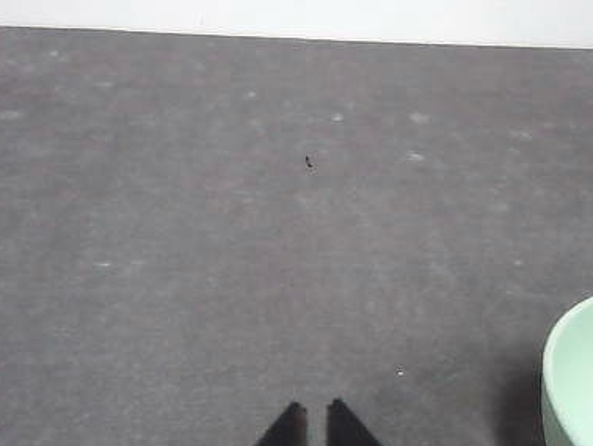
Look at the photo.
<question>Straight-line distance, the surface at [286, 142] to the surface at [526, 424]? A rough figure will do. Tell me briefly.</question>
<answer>~29 cm</answer>
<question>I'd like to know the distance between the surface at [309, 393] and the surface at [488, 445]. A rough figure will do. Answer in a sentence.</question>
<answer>The distance is about 7 cm.</answer>
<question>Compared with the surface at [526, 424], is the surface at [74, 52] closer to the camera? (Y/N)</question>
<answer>N</answer>
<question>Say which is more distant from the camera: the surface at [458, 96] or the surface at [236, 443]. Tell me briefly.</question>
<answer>Farther: the surface at [458, 96]</answer>
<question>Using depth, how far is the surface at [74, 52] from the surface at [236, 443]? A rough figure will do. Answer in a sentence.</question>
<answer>They're about 49 cm apart.</answer>
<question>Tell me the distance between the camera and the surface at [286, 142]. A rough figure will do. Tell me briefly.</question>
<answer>Around 52 cm.</answer>
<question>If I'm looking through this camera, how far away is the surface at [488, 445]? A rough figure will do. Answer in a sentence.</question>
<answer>The surface at [488, 445] sits about 28 cm away.</answer>
